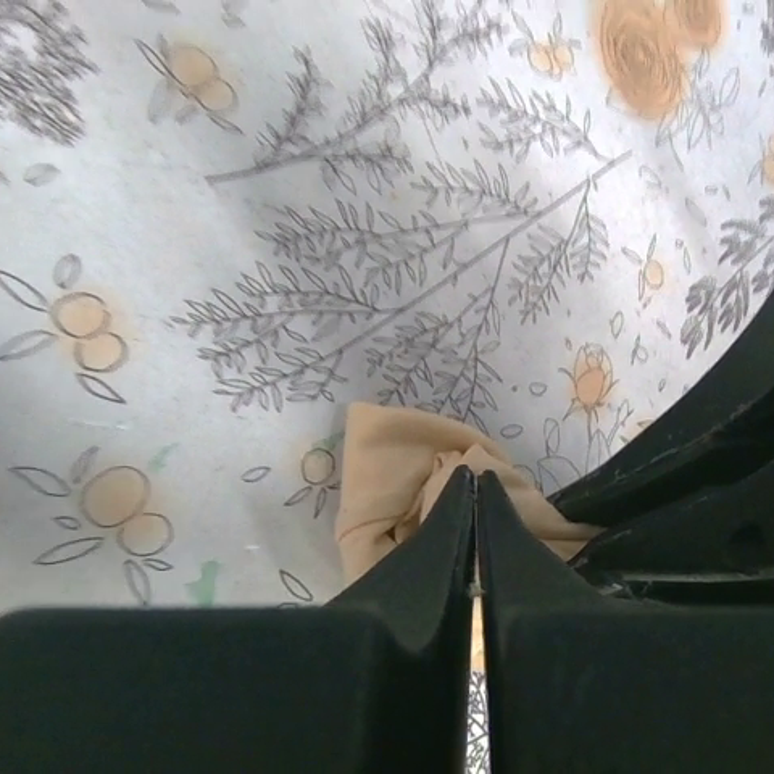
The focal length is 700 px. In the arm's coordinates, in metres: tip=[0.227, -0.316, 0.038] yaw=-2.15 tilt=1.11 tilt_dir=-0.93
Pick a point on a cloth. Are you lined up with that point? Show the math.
Cloth: pixel (407, 447)
Going straight down, the gripper lands at: (478, 481)
Offset right in the image ~ -0.009 m
Offset up in the image ~ 0.008 m
Image right, in the arm's axes = (cos(yaw), sin(yaw)) = (cos(-2.15), sin(-2.15)) = (-0.547, -0.837)
Image up, in the arm's axes = (-sin(yaw), cos(yaw)) = (0.837, -0.547)
Move = offset right * image right + offset up * image up = -0.009 * (-0.547, -0.837) + 0.008 * (0.837, -0.547) = (0.012, 0.003) m
Target = tip + move = (0.227, -0.316) + (0.012, 0.003) = (0.239, -0.313) m
Length of the move = sqrt(0.012**2 + 0.003**2) = 0.012 m
Lined up (within 0.02 m)? 0.012 < 0.02, so yes
